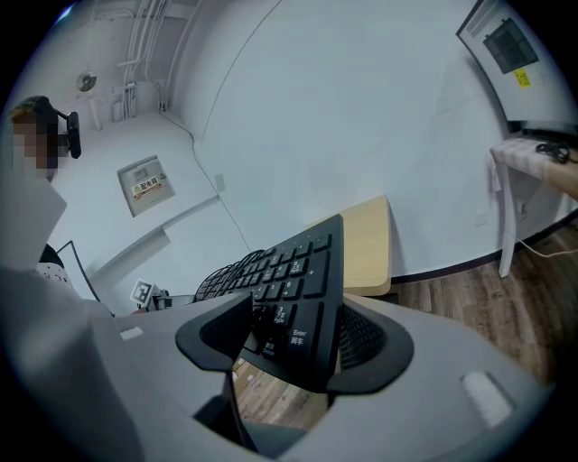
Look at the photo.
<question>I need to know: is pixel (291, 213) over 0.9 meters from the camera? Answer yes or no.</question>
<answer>No</answer>
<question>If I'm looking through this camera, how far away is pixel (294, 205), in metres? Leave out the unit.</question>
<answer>0.58</answer>
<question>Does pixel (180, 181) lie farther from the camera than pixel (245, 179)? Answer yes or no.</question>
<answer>Yes</answer>
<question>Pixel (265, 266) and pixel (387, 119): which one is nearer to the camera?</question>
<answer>pixel (265, 266)</answer>
